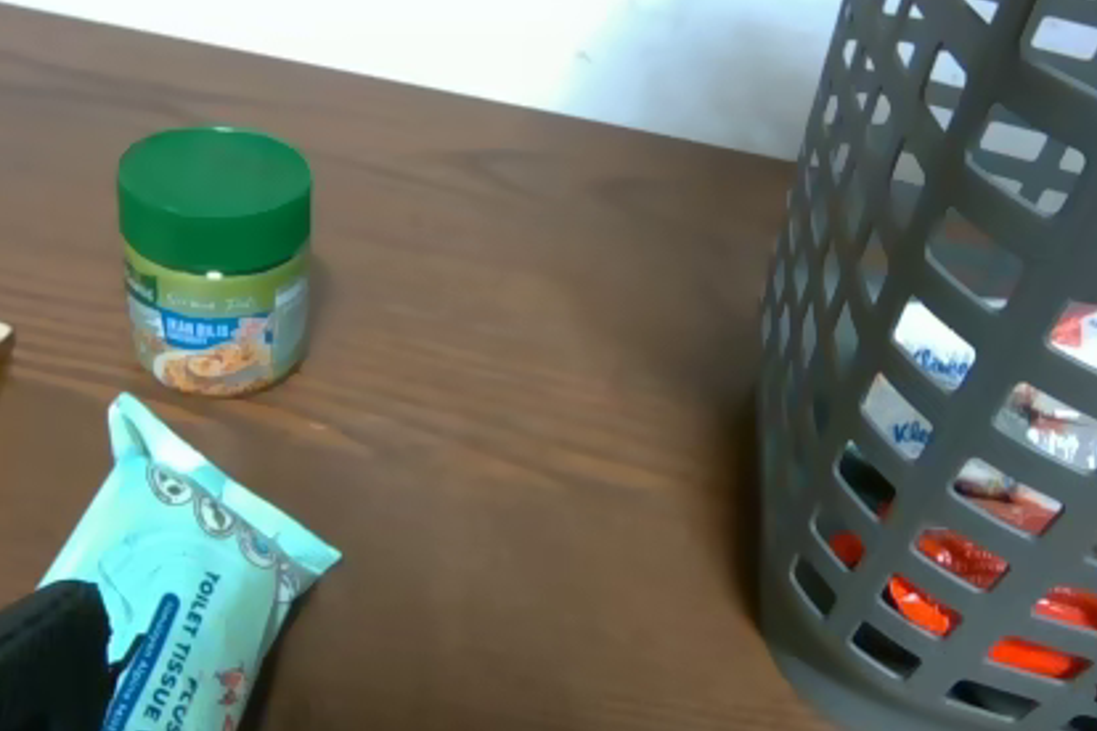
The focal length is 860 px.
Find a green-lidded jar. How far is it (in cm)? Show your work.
Position in the image: (213, 181)
Edge pixels: (214, 128), (214, 393)
Span in pixels = 393 - 128 = 265 px
Actual span ≈ 9.9 cm
Depth = focal length * actual span / span in pixels = 860 * 9.9 / 265 = 32.1 cm
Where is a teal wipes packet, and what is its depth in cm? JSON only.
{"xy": [200, 562], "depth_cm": 22.4}
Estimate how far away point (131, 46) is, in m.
0.568
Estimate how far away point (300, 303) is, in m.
0.334
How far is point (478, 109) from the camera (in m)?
0.592
